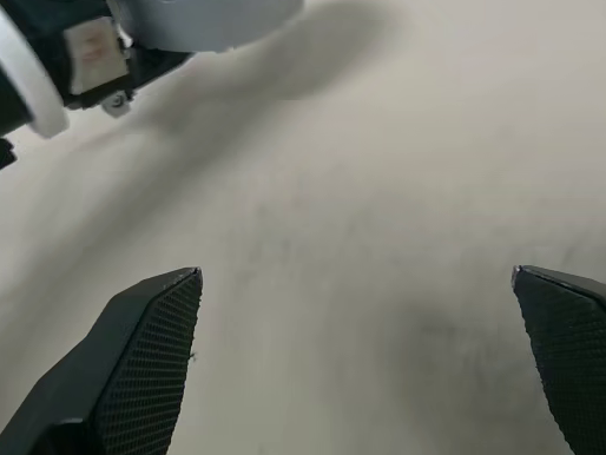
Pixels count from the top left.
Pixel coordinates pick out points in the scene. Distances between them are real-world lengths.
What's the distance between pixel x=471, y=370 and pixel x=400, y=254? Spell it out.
Forty-nine millimetres
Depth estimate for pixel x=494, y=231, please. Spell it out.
One hundred sixty-four millimetres
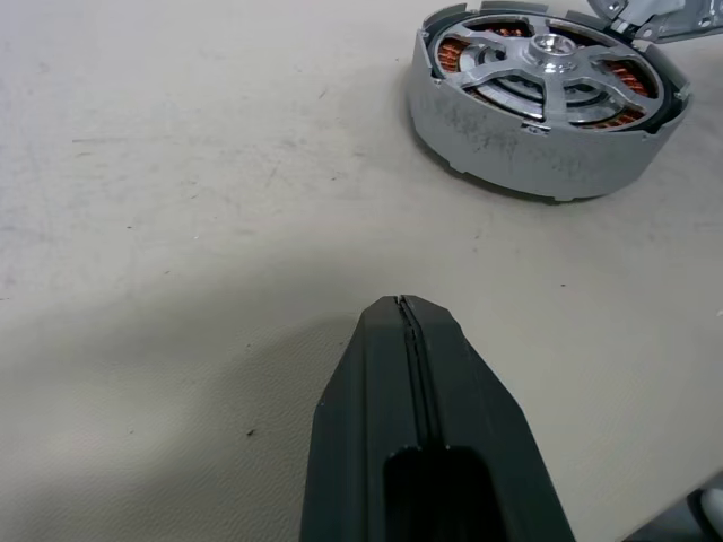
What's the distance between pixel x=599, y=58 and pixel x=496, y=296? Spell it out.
One hundred five millimetres
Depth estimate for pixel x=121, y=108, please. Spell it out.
One hundred sixty-two millimetres
